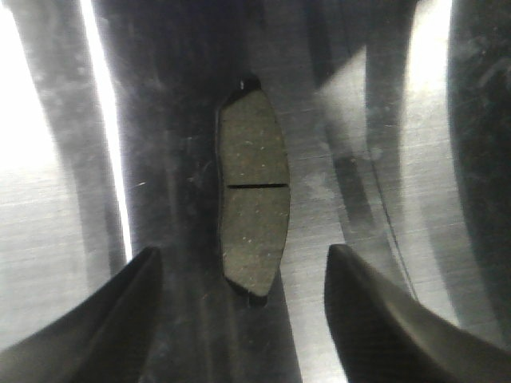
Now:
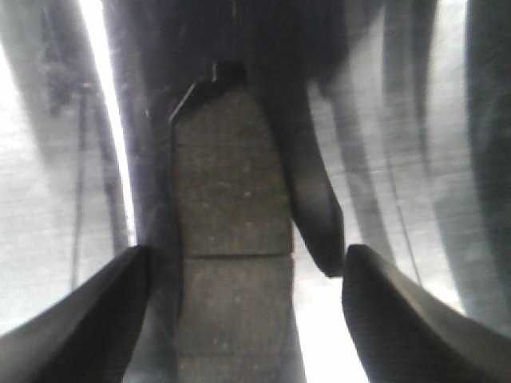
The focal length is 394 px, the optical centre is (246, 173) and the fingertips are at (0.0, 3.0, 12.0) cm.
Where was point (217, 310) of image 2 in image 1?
[245, 218]
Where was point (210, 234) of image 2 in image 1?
[241, 171]
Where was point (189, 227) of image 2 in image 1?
[229, 167]
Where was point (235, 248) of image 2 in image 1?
[255, 179]
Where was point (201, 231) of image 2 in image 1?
[236, 170]
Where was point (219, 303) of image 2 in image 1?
[246, 214]
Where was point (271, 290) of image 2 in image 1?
[277, 206]
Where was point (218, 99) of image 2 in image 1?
[245, 95]
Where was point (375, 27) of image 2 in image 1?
[357, 56]
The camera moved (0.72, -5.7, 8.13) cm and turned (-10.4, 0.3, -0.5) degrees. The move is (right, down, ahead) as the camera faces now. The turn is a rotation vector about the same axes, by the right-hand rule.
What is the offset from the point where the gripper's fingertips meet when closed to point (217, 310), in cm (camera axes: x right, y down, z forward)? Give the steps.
In image 1: (245, 218)
Lens distortion: small
With the camera's turn undone = (245, 218) rotated by (10.4, -0.3, 0.5) degrees = (243, 146)
Parallax in y = 146 − 310 = -164 px
Pixels from centre = 146 − 173 = -27 px
Depth = (focal length × move down − pixels from centre × move ahead) ÷ parallax = (394 × (-5.7) − (-27) × 8.13) ÷ (-164) = (-2245.8 − (-219.51)) ÷ (-164) = -2026.29 ÷ (-164) = 12.4 cm
Right of the camera = (x − centre x) × depth ÷ focal length = (217 − 246) × 12.4 ÷ 394 = -0.9 cm
Down from the camera = (y − centre y) × depth ÷ focal length = (310 − 173) × 12.4 ÷ 394 = 4.3 cm
From the fingertips = (right, down, depth) − fingertips = (-0.9, 4.3, 12.4) − (0.0, 3.0, 12.0) = (-0.9, 1.3, 0.4) cm
If I closed now, would that point be between the fingertips? maybe
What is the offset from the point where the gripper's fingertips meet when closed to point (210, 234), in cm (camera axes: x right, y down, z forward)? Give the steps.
In image 1: (241, 171)
Lens distortion: small
With the camera's turn undone = (241, 171) rotated by (10.4, -0.3, 0.5) degrees = (239, 99)
Parallax in y = 99 − 234 = -135 px
Pixels from centre = 99 − 173 = -74 px
Depth = (focal length × move down − pixels from centre × move ahead) ÷ parallax = (394 × (-5.7) − (-74) × 8.13) ÷ (-135) = (-2245.8 − (-601.62)) ÷ (-135) = -1644.18 ÷ (-135) = 12.2 cm
Right of the camera = (x − centre x) × depth ÷ focal length = (210 − 246) × 12.2 ÷ 394 = -1.1 cm
Down from the camera = (y − centre y) × depth ÷ focal length = (234 − 173) × 12.2 ÷ 394 = 1.9 cm
From the fingertips = (right, down, depth) − fingertips = (-1.1, 1.9, 12.2) − (0.0, 3.0, 12.0) = (-1.1, -1.1, 0.2) cm
If I closed now, would that point be between the fingertips? maybe
